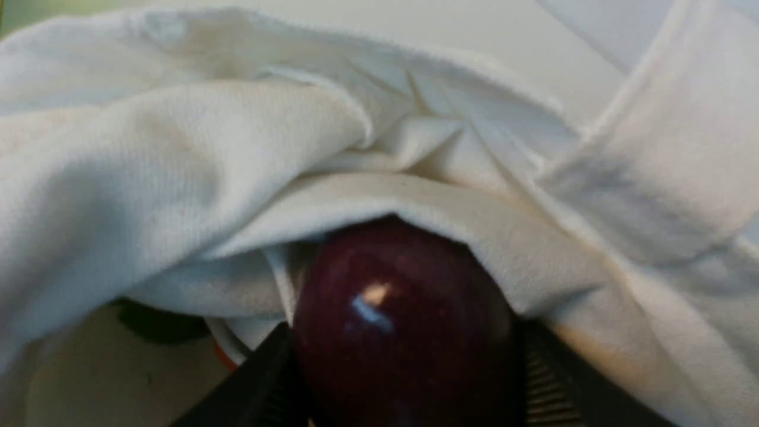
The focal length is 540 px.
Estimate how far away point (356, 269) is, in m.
0.093
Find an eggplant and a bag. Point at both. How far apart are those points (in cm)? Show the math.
Eggplant: pixel (403, 321), depth ~ 8.8 cm
Bag: pixel (178, 165), depth ~ 9.7 cm
Gap across the image ~ 4.8 cm
Depth gap = 9.7 - 8.8 = 0.9 cm
Distance = sqrt(gap across the image**2 + depth gap**2) = sqrt(4.8**2 + 0.9**2) = 4.9 cm
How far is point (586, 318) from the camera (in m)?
0.105
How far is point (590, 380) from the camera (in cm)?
8.0
